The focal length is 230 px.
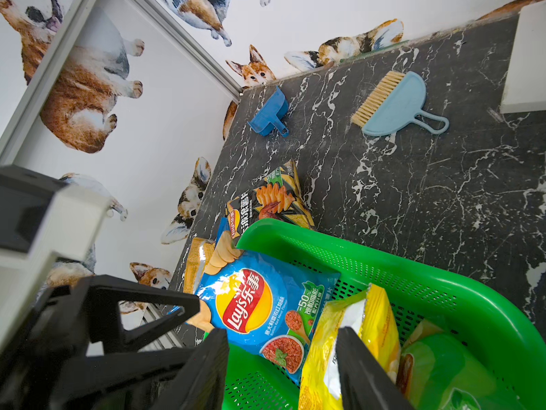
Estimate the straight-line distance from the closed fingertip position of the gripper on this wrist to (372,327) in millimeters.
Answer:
87

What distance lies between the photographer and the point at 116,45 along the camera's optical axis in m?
0.604

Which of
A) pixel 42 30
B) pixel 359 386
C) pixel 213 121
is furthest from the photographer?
pixel 213 121

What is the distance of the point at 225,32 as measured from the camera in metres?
0.634

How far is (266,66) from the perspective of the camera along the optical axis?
695 mm

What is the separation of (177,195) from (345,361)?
0.765m

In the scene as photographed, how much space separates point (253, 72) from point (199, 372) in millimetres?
808

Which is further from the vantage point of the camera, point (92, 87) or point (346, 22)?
point (92, 87)

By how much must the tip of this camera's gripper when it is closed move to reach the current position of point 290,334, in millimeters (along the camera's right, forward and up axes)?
(19, 197, -104)

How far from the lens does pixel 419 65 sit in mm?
404

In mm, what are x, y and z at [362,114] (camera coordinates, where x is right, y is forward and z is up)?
(176, 441, 164)

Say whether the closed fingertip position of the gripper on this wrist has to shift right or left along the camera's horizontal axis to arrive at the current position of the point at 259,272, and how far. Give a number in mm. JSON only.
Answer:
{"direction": "left", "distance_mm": 22}

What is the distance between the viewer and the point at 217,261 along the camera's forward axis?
0.316 m

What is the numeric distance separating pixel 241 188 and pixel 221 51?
404mm

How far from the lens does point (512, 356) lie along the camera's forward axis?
0.585ft

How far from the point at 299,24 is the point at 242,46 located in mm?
201

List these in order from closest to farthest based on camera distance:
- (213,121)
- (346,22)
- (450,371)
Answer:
(450,371), (346,22), (213,121)

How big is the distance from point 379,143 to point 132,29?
0.683 metres

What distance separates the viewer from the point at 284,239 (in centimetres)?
39.0

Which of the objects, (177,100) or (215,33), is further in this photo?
(177,100)

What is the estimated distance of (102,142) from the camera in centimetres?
61.0

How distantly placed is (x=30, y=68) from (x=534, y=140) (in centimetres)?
89.1

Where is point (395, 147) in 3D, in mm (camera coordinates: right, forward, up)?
(209, 384, 92)

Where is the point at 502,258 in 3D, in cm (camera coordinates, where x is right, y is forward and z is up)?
(26.8, 25.5, -5.8)

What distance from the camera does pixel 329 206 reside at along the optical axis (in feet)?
1.415

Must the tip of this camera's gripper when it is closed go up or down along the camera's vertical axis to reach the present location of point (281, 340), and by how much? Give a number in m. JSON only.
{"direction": "down", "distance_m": 0.110}

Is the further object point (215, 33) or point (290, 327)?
point (215, 33)
